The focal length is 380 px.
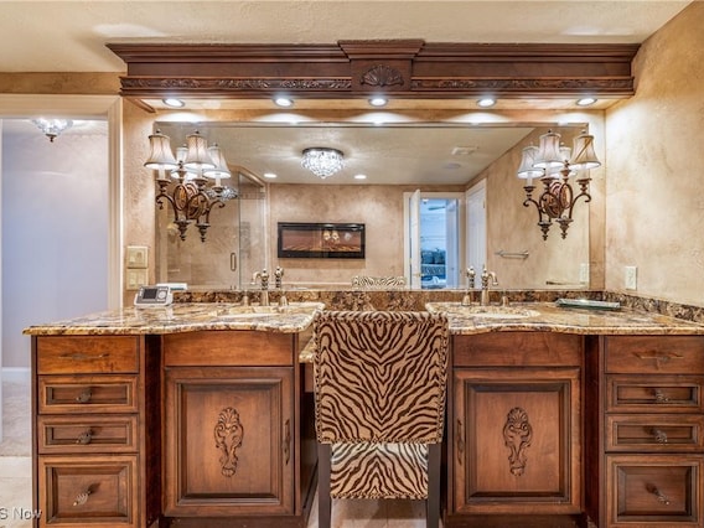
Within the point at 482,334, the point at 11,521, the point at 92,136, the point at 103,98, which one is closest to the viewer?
the point at 482,334

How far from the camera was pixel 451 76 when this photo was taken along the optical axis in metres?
1.92

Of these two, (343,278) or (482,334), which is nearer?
(482,334)

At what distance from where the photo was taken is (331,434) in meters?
1.39

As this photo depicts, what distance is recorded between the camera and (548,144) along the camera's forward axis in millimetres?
2060

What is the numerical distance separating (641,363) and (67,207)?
15.2 feet

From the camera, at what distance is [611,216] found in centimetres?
206

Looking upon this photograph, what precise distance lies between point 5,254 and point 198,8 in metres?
3.54

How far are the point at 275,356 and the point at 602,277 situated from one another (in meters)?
1.87

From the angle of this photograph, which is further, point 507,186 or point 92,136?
point 92,136

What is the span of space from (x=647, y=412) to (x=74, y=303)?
15.0ft

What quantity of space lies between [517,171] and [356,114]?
1.01 m

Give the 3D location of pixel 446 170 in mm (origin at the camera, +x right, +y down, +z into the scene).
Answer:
(586, -575, 2315)

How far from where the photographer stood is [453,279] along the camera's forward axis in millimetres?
2286

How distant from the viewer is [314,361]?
4.45ft

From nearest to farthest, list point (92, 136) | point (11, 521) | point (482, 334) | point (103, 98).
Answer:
point (482, 334)
point (11, 521)
point (103, 98)
point (92, 136)

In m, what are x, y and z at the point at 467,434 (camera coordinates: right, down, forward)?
(0.48, 0.70, 1.55)

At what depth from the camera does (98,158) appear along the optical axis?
382cm

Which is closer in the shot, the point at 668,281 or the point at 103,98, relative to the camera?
the point at 668,281

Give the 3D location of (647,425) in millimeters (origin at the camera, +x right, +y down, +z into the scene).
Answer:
(1173, 642, 1456)

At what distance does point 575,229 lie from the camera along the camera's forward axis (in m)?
2.17

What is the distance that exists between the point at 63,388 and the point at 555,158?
8.36 feet

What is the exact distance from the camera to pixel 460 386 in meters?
1.54
